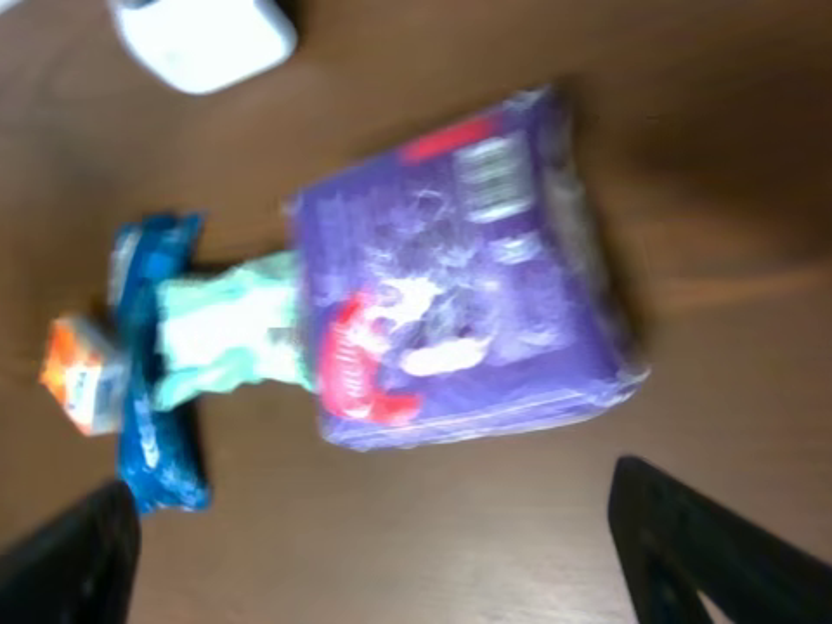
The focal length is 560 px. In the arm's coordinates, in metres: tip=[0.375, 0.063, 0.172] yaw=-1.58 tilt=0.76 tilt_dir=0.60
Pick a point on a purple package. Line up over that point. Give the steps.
Purple package: at (470, 345)
Going straight down, the gripper lands at: (550, 449)
Offset right in the picture ~ -0.018 m
Offset up in the picture ~ 0.042 m
Picture right, in the arm's axes = (cos(yaw), sin(yaw)) = (cos(-1.58), sin(-1.58)) = (-0.009, -1.000)
Picture up, in the arm's axes = (-sin(yaw), cos(yaw)) = (1.000, -0.009)
Move = offset right * picture right + offset up * picture up = -0.018 * (-0.009, -1.000) + 0.042 * (1.000, -0.009) = (0.042, 0.018) m
New position = tip + move = (0.375, 0.063) + (0.042, 0.018) = (0.417, 0.081) m
Distance to move = sqrt(0.042**2 + 0.018**2) = 0.046 m
Lined up already (within 0.02 m)? 0.046 >= 0.02, so no
